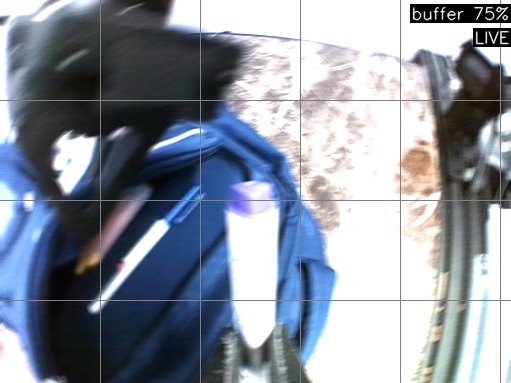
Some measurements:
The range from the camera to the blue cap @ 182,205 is twenty-one centimetres.
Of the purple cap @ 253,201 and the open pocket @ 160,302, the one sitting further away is the open pocket.
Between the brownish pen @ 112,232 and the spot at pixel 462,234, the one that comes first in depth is the brownish pen @ 112,232.
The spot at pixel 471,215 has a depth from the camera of twenty-six centimetres.
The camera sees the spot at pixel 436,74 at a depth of thirty-eight centimetres.
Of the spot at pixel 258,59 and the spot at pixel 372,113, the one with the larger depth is the spot at pixel 258,59.
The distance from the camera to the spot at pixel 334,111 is thirty-six centimetres.
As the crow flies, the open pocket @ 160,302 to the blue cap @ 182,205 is eight centimetres.
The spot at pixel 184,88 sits seven centimetres from the camera.
